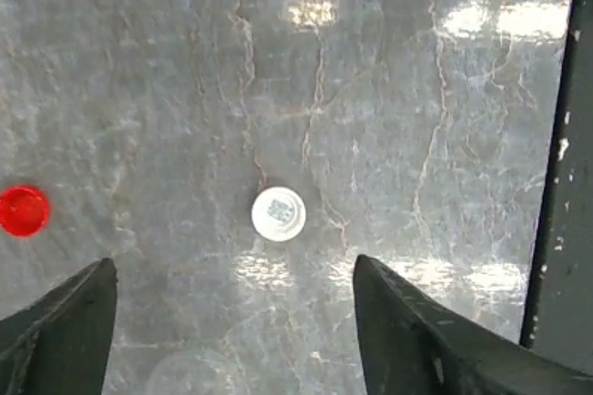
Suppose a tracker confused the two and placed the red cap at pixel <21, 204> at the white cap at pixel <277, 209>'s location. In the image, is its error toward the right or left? right
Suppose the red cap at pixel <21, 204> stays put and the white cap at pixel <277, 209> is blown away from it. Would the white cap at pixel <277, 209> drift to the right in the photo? yes
